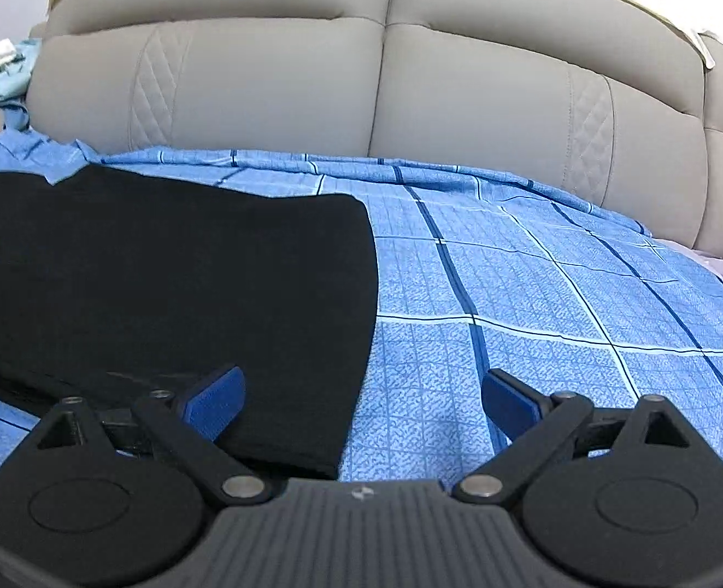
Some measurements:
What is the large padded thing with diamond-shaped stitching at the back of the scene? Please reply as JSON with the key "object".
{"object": "headboard"}
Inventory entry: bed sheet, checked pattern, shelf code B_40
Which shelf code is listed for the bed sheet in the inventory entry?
Shelf code B_40
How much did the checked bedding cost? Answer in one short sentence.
I can't tell the price of the bedding from the photo.
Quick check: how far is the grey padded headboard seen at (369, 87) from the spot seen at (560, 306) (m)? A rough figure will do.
0.42 m
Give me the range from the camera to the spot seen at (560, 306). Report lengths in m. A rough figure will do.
0.26 m
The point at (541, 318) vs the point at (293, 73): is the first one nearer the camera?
yes
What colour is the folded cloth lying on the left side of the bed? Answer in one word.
Black
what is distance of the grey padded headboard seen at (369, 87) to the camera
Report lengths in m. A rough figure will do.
0.53 m
